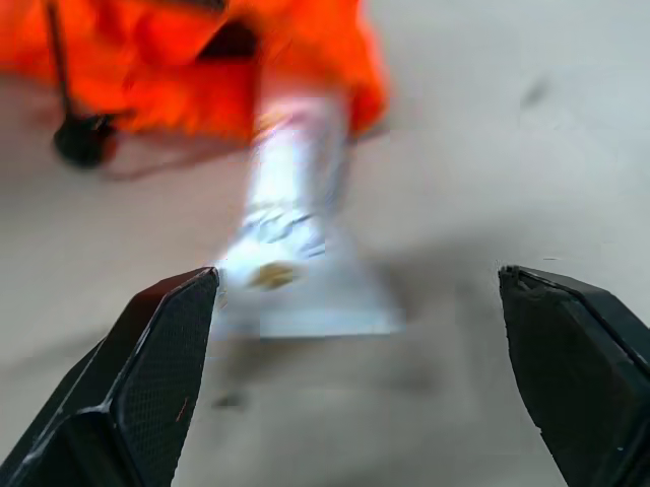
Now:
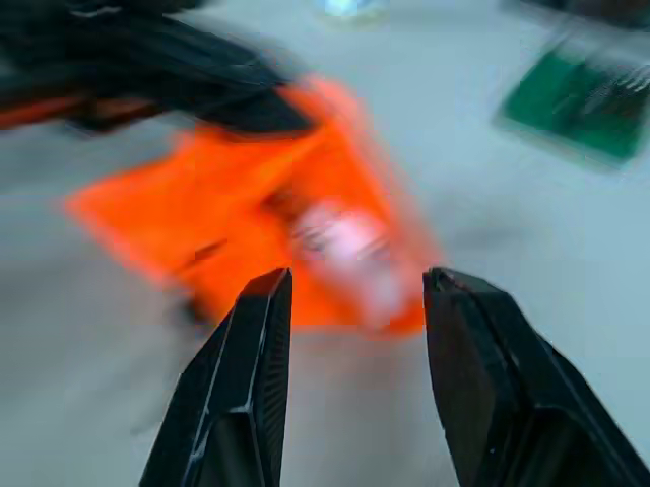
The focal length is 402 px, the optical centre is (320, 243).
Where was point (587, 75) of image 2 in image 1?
out of view
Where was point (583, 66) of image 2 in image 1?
out of view
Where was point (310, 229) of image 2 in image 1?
moved
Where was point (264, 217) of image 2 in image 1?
moved
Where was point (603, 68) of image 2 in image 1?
out of view
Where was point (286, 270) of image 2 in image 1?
on the gripper
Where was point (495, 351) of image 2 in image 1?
on the gripper
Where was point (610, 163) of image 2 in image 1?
out of view
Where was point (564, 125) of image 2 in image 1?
out of view
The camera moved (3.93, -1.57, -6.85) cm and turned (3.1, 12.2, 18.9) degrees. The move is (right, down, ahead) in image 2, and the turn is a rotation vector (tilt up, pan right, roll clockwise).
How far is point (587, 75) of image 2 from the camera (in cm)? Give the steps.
Same point in image 1: out of view, so can't triangulate
Estimated depth ≈ 35.7 cm
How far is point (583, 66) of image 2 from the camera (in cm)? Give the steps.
Same point in image 1: out of view, so can't triangulate
Estimated depth ≈ 36.8 cm
